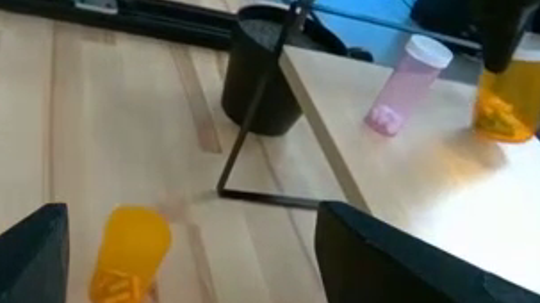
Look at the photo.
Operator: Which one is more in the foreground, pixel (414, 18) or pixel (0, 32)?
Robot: pixel (0, 32)
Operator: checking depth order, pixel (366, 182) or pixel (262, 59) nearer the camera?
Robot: pixel (366, 182)
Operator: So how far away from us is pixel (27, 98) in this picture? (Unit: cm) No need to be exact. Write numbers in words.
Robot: fifty-one centimetres
